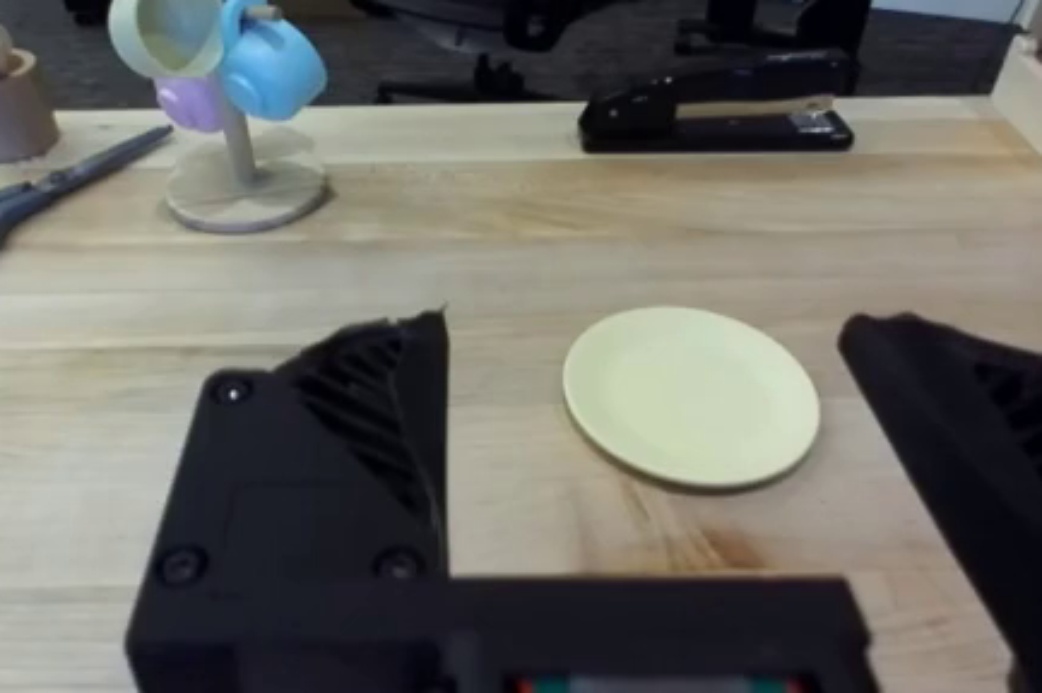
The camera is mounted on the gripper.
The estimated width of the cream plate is 11.5 centimeters.
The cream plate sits 40.7 centimeters from the camera.
